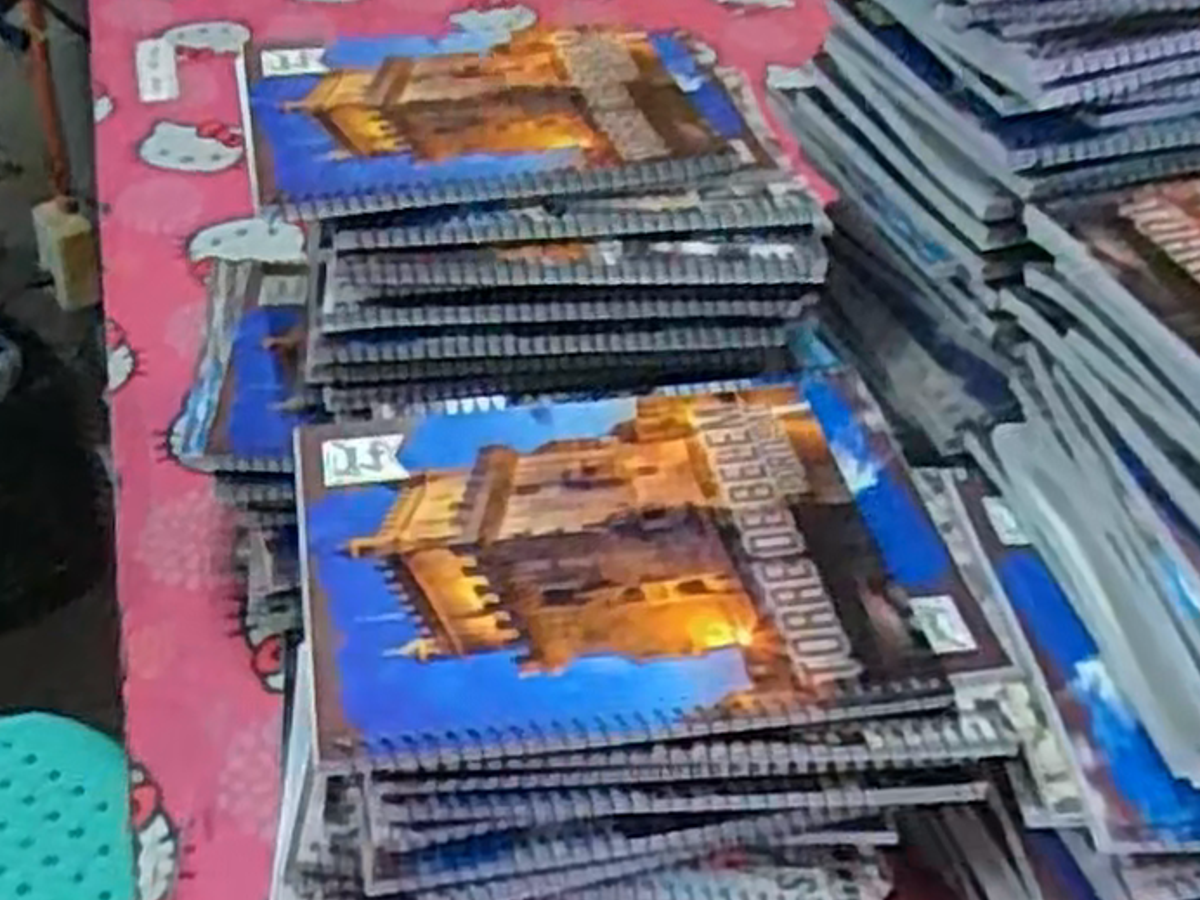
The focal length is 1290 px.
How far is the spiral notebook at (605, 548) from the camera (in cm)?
44.8
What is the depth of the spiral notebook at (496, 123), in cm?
57.8
